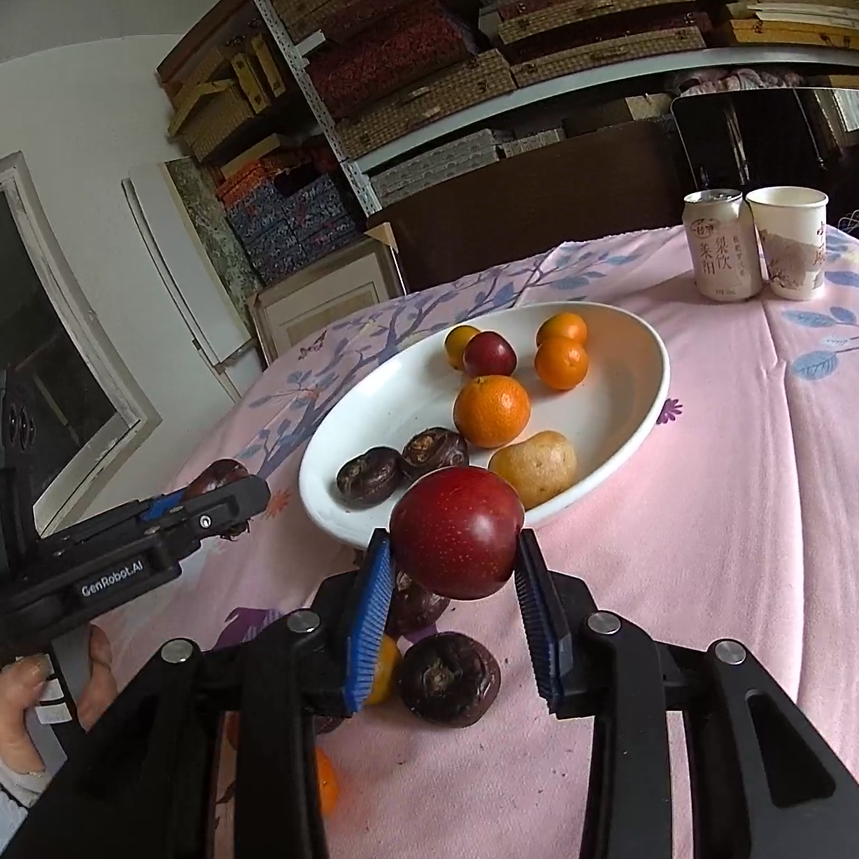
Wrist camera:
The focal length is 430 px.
Which is further into the scene, the red fruit @ (458, 522) or the white plate?
Answer: The white plate is further.
To grasp the red fruit @ (458, 522), what opening width is needed? [cm]
Answer: 3.6 cm wide.
Of the paper cup @ (788, 216) and the drink can, which lies nearer to the camera?
Answer: The paper cup, I think.
